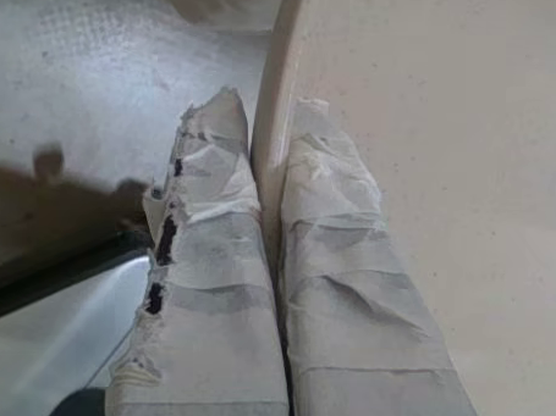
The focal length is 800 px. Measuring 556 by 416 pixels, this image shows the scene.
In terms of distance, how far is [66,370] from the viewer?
45.3cm

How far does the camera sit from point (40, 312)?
44.1 centimetres

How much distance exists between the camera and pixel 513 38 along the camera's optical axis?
173 mm

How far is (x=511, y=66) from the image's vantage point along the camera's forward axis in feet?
0.57

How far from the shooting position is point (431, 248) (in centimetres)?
17.4

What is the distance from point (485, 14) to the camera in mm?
168

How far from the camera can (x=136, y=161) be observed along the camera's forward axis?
69.3 cm

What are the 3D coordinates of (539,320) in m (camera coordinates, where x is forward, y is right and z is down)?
(0.190, 0.059, 0.026)

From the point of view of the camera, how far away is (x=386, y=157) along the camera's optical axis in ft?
0.54

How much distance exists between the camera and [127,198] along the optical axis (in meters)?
0.70

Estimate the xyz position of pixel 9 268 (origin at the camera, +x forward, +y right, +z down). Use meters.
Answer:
(0.471, -0.164, 0.037)

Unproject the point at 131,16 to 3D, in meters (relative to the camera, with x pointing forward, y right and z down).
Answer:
(0.659, -0.125, -0.163)
